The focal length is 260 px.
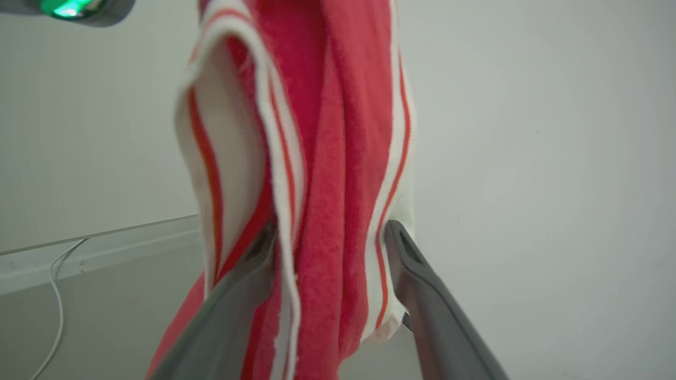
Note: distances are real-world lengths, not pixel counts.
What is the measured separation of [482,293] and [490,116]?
41.0 centimetres

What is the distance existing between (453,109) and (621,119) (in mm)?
274

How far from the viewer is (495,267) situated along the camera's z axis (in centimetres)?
58.8

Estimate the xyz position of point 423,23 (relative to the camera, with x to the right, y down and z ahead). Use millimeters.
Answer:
(168, -364, 490)

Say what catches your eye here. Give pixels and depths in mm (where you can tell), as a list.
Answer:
- grey floor (115, 311)
- thin white cable (61, 318)
- plain white wall (555, 158): 477 mm
- green light (66, 6)
- red jersey (344, 132)

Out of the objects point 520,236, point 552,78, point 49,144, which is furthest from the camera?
point 520,236

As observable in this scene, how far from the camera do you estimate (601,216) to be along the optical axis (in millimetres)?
439

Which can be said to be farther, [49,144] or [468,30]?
[468,30]

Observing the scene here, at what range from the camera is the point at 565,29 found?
0.43 meters

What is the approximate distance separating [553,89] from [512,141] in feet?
0.36

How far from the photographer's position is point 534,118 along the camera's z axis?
0.49m

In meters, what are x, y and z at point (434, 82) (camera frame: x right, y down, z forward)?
(0.196, -0.260, 0.516)

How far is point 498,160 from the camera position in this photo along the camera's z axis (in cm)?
54.7

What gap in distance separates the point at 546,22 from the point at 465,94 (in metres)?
0.19

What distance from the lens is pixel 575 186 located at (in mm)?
461

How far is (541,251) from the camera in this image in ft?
1.70

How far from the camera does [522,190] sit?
0.53 meters

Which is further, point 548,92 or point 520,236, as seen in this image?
point 520,236
